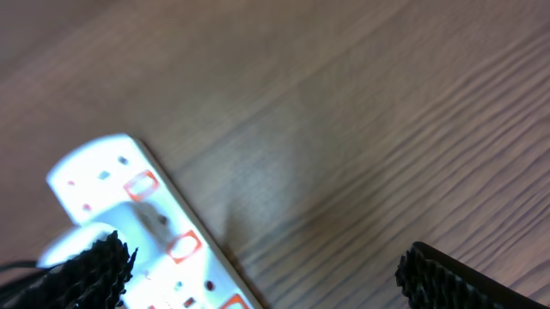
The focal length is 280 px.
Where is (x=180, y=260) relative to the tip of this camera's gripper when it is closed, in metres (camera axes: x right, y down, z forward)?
(-0.061, 0.037, 0.092)

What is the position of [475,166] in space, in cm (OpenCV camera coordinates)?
(15.4, 1.0, 21.0)

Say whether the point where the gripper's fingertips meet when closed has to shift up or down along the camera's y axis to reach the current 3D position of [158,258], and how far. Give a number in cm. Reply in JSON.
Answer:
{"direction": "down", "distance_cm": 3.2}

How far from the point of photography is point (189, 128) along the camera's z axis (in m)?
0.23

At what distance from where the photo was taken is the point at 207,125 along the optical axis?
0.753ft

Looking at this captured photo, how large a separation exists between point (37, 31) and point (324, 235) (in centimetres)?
31.1

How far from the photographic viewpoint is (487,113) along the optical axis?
21.7 centimetres

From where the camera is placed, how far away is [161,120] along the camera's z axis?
9.18 inches

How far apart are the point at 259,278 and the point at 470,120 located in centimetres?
20.3

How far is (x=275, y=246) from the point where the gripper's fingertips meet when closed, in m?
0.12

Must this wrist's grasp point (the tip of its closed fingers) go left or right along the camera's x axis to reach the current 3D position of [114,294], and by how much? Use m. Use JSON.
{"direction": "left", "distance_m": 0.048}

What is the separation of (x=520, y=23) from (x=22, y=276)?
1.472ft

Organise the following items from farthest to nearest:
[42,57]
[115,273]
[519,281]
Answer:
[42,57]
[519,281]
[115,273]

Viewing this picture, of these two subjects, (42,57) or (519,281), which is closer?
(519,281)

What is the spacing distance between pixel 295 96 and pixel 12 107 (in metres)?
0.25

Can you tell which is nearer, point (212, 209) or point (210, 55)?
point (212, 209)

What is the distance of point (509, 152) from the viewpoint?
21.1 cm

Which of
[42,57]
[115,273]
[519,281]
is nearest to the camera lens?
[115,273]

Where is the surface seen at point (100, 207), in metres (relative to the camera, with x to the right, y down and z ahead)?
(-0.122, 0.039, 0.197)

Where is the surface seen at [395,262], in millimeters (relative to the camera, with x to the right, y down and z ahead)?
(90, 79, 202)

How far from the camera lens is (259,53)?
0.24m

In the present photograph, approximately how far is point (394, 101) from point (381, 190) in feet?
0.24

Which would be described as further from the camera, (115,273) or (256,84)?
(256,84)

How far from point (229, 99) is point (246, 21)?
0.07 metres

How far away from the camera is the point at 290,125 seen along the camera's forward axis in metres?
0.23

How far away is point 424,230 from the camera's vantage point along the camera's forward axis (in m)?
0.20

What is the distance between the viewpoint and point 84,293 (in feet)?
0.23
